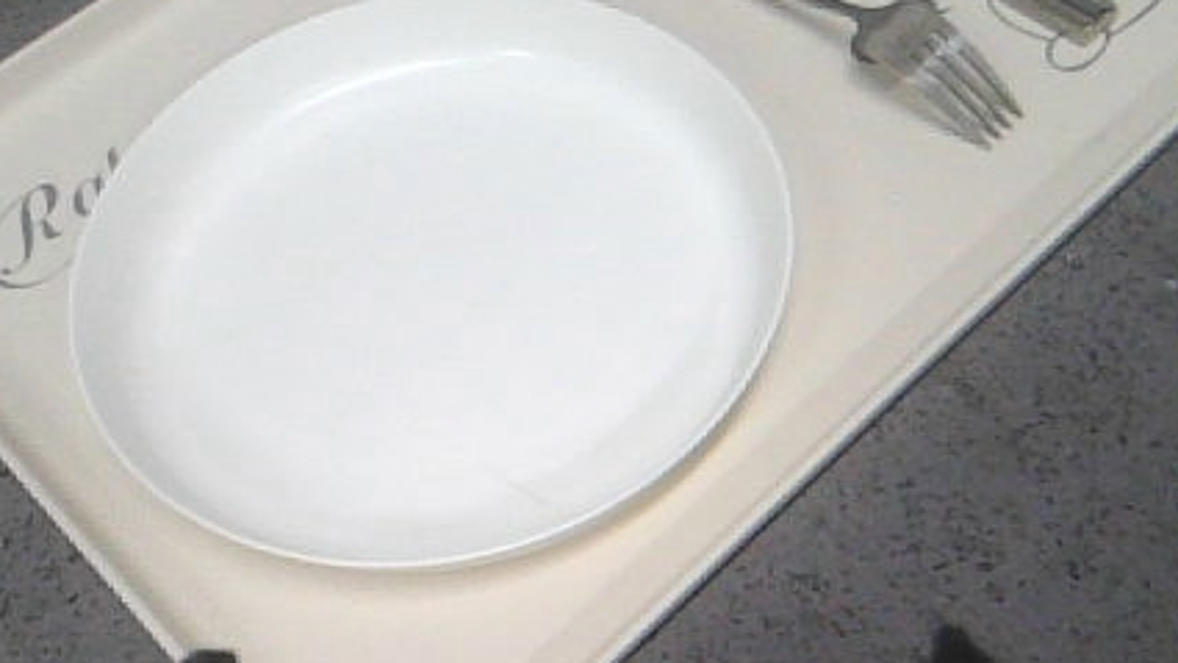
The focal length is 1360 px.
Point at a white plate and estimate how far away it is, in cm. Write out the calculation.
Location: (425, 281)
Edges: (73, 277), (788, 277)
Apparent size = 788 − 73 = 715 px
True size ≈ 18.6 cm
Distance = focal length × true size ÷ apparent size = 1360 × 18.6 ÷ 715 = 35.4 cm
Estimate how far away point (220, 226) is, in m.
0.382
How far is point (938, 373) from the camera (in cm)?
33.6
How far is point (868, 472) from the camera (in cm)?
32.4
